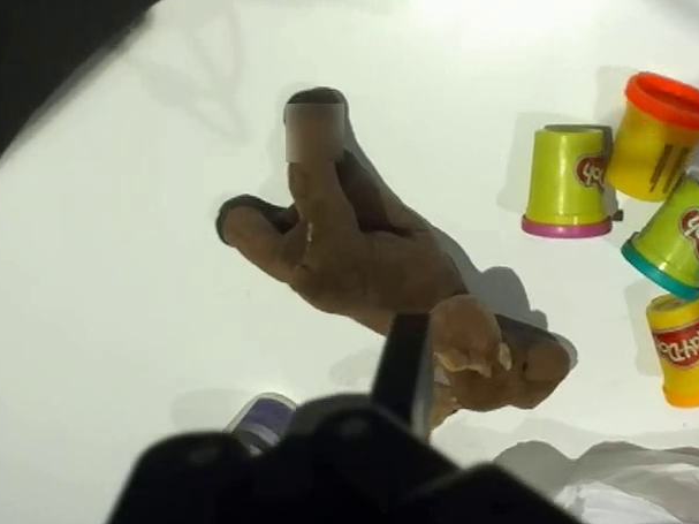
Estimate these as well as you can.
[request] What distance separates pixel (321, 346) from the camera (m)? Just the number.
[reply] 0.568
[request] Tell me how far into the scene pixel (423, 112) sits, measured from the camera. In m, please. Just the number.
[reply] 0.488
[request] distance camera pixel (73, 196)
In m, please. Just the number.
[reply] 0.587
